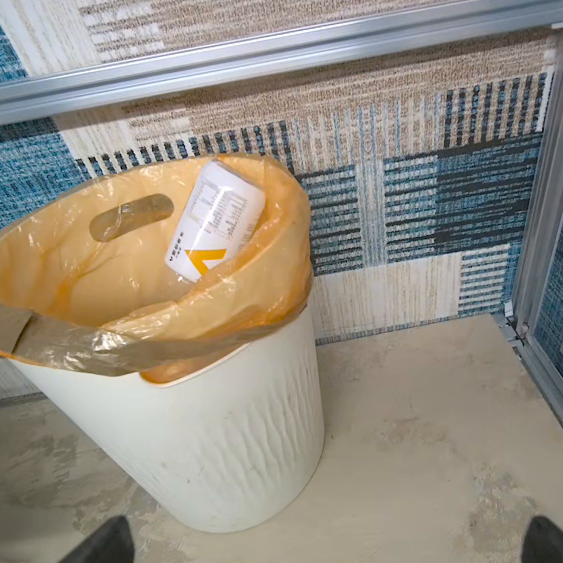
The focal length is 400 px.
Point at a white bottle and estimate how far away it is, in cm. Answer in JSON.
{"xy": [223, 210], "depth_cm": 36.1}
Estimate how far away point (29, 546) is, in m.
0.456
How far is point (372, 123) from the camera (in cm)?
46.2
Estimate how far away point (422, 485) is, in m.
0.447
